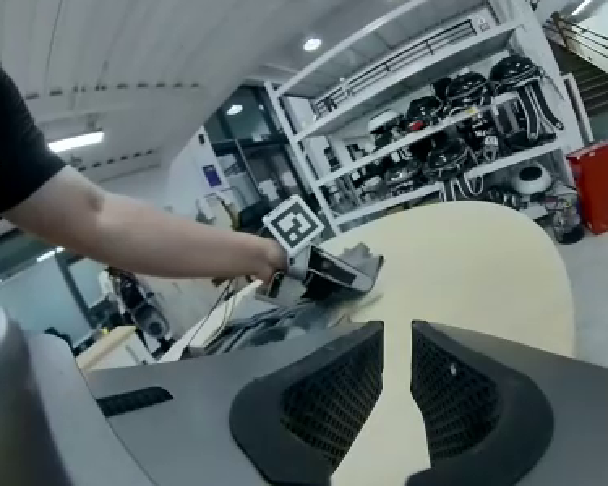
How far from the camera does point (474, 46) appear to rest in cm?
98.9

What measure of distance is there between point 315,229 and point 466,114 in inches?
56.87

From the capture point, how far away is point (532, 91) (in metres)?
0.835

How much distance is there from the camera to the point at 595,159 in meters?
0.626

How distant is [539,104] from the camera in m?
0.844

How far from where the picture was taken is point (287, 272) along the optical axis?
387mm

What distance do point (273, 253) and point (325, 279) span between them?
0.104 m

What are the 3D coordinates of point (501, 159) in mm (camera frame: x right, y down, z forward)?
(1203, -510, 1127)

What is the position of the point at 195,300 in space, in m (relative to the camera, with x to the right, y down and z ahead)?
(-0.873, 0.459, 2.041)

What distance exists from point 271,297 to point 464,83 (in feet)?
5.398

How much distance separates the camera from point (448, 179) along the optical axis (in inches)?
53.34

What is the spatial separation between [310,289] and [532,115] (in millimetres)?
1600

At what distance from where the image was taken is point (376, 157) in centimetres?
155.4

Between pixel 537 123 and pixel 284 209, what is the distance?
5.253ft

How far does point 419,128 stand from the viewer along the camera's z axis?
137.7 cm

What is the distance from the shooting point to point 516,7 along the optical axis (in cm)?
70.4

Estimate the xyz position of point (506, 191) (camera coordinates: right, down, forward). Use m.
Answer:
(1.405, -0.336, 1.304)
